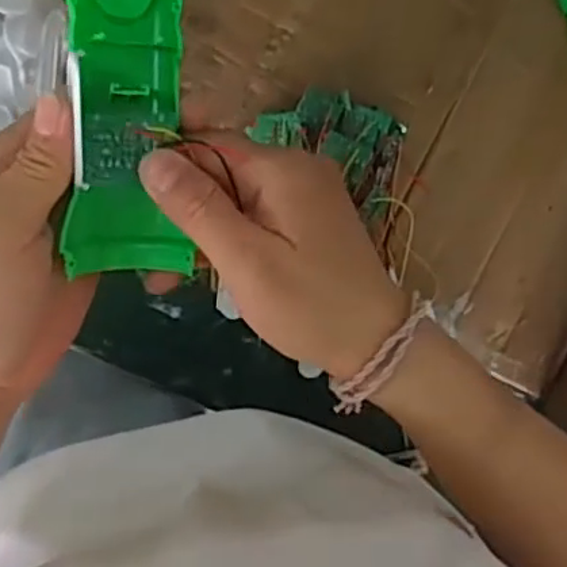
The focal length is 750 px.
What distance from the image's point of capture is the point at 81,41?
0.274 m

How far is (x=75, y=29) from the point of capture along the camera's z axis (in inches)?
10.72

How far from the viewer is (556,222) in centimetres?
60.4

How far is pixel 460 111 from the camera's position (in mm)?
589

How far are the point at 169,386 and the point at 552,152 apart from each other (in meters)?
0.362

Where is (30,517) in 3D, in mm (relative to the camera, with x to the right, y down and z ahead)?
(-120, 111, 370)

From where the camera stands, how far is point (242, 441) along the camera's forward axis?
1.227 ft

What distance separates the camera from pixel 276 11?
22.32 inches

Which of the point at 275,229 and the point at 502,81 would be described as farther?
the point at 502,81

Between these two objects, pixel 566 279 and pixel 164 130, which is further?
pixel 566 279

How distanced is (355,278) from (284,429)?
5.01 inches

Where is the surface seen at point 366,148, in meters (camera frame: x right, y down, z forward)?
(0.060, -0.099, 0.545)

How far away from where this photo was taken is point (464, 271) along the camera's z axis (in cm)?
60.3

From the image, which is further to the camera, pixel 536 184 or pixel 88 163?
pixel 536 184

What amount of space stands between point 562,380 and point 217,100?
0.348 m

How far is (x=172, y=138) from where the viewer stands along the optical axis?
29.0 cm

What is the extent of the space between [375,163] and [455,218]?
3.54 inches

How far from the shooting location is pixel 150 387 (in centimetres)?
60.6

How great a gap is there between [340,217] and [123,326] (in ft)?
1.122

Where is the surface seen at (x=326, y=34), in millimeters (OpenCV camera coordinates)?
(33, -192, 573)

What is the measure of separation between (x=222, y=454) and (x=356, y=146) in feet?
0.864
